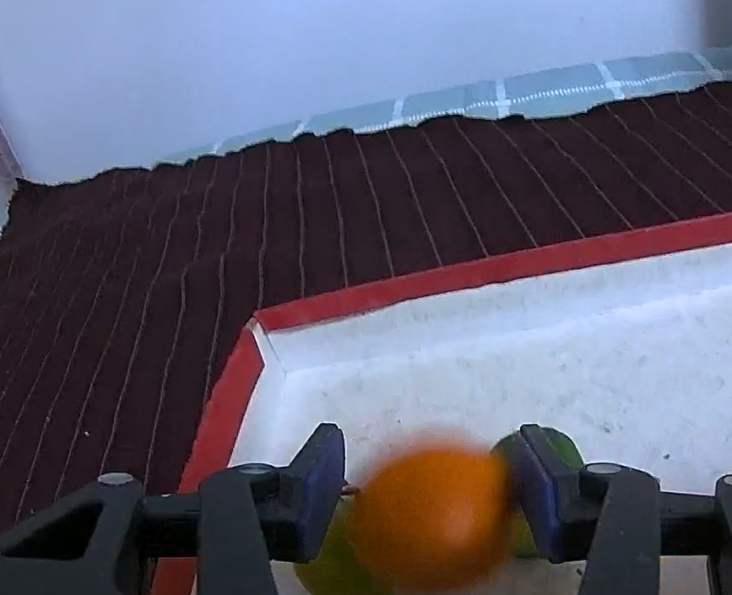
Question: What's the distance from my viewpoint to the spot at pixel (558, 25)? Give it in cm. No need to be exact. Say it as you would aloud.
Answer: seventy-one centimetres

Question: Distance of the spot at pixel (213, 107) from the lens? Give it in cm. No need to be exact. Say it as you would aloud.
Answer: eighty-nine centimetres

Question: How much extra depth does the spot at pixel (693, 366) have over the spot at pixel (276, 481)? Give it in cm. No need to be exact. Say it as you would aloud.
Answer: ten centimetres

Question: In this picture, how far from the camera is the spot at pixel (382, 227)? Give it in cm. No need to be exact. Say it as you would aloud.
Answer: thirty-seven centimetres

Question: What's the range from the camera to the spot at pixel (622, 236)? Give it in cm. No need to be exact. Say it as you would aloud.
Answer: twenty-three centimetres

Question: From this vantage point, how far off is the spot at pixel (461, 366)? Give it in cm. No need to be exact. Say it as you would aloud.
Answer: twenty-five centimetres

